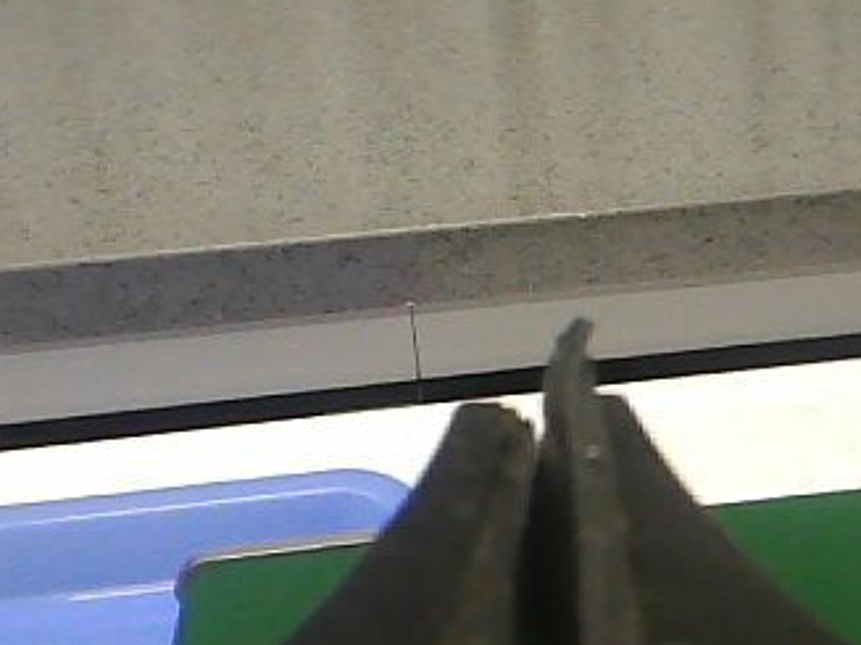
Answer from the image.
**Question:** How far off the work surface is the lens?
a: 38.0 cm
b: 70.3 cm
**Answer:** a

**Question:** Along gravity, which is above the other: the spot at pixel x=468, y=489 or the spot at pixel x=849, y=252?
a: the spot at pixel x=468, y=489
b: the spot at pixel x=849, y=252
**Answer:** a

